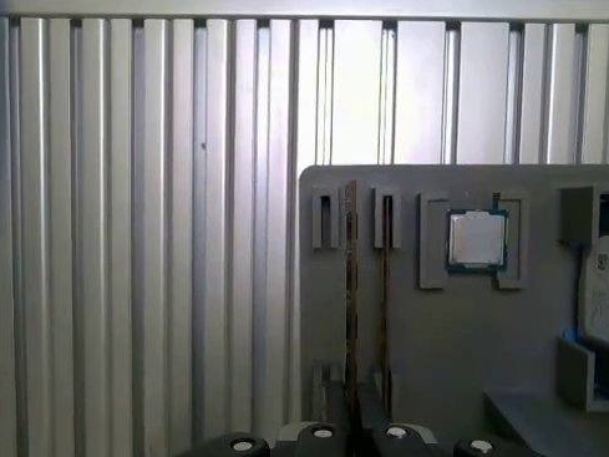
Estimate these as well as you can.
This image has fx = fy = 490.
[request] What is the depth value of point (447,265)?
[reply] It's about 29.3 centimetres away.
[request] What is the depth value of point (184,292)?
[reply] It's about 31.5 centimetres away.
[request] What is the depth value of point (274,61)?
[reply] It's about 30.9 centimetres away.
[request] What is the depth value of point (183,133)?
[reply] It's about 31.3 centimetres away.
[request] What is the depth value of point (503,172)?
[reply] It's about 29.8 centimetres away.
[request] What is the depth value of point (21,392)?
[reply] It's about 32.5 centimetres away.
